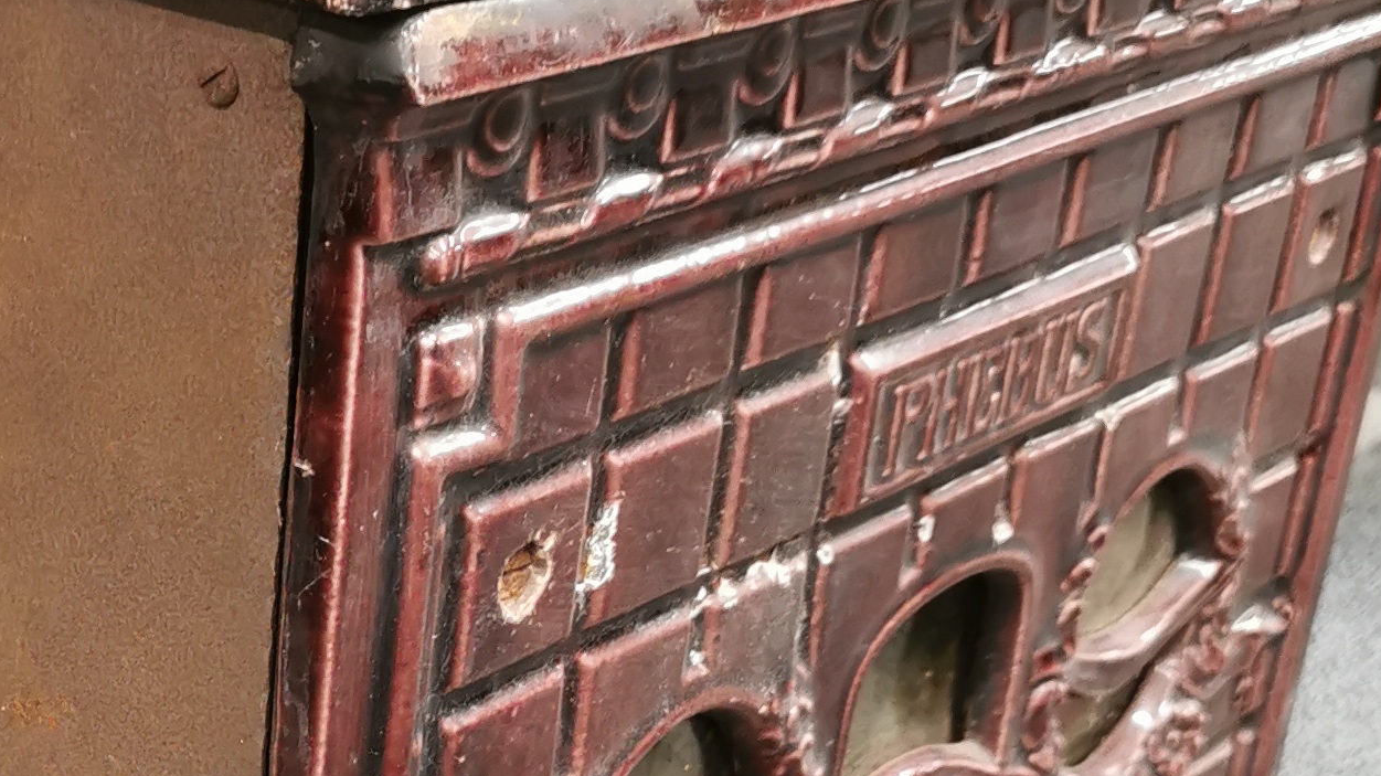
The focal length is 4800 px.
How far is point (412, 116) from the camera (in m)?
1.08
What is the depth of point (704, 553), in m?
1.25
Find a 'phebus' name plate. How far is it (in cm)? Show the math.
Position in the image: (984, 374)
Endpoints: (845, 458), (1132, 284)
Apparent size = √((1132 − 845)² + (458 − 284)²) = 336 px
Real size ≈ 9.3 cm
Depth = focal length × real size / apparent size = 4800 × 9.3 / 336 = 132.9 cm
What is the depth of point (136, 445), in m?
1.15
